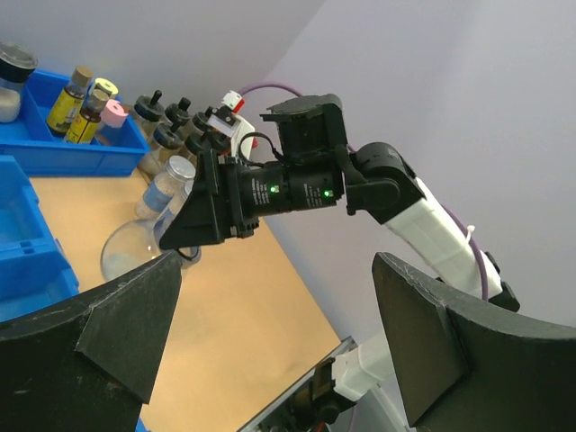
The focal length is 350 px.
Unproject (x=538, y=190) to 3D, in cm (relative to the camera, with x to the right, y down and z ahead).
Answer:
(48.0, -5.9, 67.4)

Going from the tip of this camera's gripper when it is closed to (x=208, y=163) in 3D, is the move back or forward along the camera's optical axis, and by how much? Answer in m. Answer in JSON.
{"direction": "forward", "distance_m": 0.194}

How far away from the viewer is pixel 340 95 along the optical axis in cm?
88.5

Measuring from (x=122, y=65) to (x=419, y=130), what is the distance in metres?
0.661

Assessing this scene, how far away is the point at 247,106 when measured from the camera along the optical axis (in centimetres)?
105.4

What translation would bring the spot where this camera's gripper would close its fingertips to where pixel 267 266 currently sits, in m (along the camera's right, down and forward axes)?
(-0.052, 0.100, 0.744)

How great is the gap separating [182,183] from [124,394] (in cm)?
58.1

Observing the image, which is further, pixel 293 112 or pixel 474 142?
pixel 474 142

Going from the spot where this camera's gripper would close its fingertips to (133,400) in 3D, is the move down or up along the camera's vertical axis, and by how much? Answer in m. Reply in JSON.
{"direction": "down", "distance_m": 0.038}

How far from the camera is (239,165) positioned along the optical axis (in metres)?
0.372

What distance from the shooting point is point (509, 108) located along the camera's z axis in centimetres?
69.0

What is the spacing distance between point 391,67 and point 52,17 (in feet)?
2.220

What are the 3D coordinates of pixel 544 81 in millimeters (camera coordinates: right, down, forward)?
(478, -263, 657)

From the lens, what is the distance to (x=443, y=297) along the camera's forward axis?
9.4cm

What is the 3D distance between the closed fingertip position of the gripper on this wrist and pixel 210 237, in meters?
0.227

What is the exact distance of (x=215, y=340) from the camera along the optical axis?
2.146 feet

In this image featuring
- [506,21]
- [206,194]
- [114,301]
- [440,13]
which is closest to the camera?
[114,301]

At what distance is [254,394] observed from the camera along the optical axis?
63.9 cm

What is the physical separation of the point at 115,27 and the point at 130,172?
0.280 metres

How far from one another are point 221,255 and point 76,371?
737mm

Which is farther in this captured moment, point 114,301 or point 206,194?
point 206,194

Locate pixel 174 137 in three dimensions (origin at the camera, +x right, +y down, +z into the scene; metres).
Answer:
(-0.252, -0.182, 0.761)

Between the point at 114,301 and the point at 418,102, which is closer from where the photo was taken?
the point at 114,301

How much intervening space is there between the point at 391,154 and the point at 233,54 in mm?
663

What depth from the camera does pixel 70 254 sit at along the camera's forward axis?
0.568 metres

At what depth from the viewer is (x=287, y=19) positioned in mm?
876

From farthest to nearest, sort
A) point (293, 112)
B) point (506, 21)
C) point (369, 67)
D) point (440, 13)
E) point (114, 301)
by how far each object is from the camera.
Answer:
point (369, 67), point (440, 13), point (506, 21), point (293, 112), point (114, 301)
